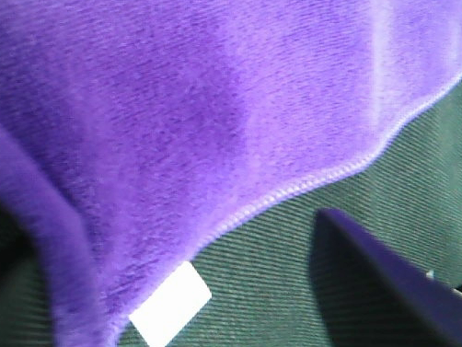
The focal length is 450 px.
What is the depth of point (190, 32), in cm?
11.9
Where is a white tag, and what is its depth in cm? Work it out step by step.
Position in the image: (183, 294)
Edges: (142, 336), (200, 278)
Size in pixels = √((200 - 142)² + (336 - 278)²) = 82 px
Actual size ≈ 2.4 cm
Distance = focal length · actual size / size in pixels = 450 · 2.4 / 82 = 13.2 cm
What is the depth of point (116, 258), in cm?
12.4
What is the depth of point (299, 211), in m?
0.17
